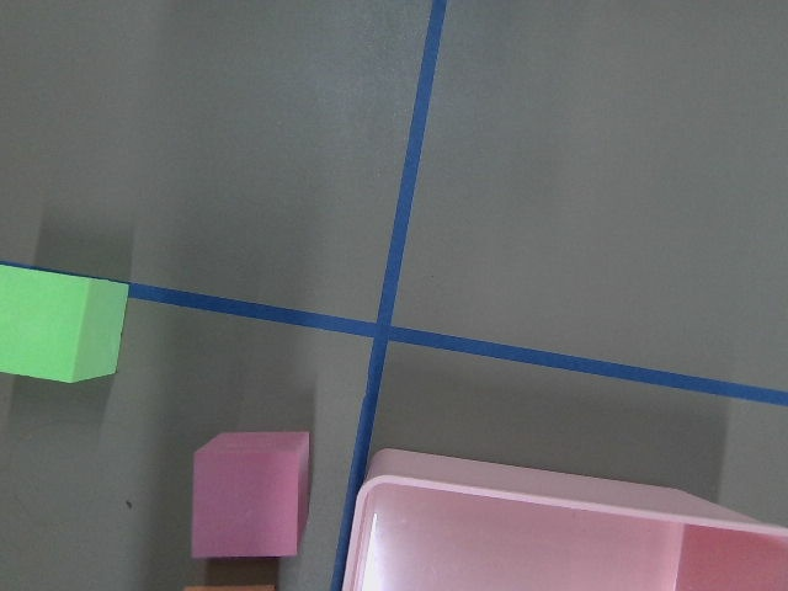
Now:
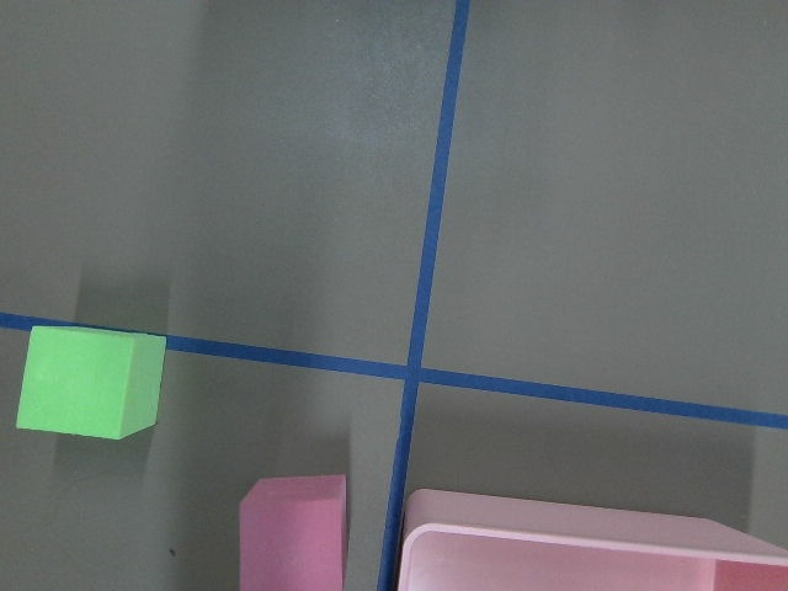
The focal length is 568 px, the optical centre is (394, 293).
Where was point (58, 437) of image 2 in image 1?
[14, 381]
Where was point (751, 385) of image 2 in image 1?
[728, 356]
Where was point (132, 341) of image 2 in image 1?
[87, 284]
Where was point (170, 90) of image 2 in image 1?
[140, 29]
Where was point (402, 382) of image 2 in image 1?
[370, 339]
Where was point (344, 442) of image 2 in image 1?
[309, 399]
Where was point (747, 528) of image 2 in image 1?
[718, 499]
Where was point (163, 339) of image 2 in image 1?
[125, 286]
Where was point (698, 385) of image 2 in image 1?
[674, 354]
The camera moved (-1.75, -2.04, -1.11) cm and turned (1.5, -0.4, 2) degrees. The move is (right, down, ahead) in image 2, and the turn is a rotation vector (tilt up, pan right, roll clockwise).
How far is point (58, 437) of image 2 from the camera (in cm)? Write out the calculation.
Match in image 1: (14, 381)
Lens distortion: small
Corrected for the turn = (14, 381) rotated by (-1.5, 0.4, -2) degrees = (21, 409)
Disparity in x = 21 - 58 = -37 px
Pixels from centre = 21 - 394 = -373 px
Depth = (focal length × move right - pixels from centre × move ahead) / disparity = (568 × (-1.75) - (-373) × (-1.11)) / (-37) = (-994 - 414.03) / (-37) = -1408.03 / (-37) = 38.1 cm
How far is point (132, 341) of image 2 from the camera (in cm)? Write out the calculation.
Match in image 1: (87, 284)
Lens distortion: small
Corrected for the turn = (87, 284) rotated by (-1.5, 0.4, -2) degrees = (92, 309)
Disparity in x = 92 - 132 = -40 px
Pixels from centre = 92 - 394 = -302 px
Depth = (focal length × move right - pixels from centre × move ahead) / disparity = (568 × (-1.75) - (-302) × (-1.11)) / (-40) = (-994 - 335.22) / (-40) = -1329.22 / (-40) = 33.2 cm
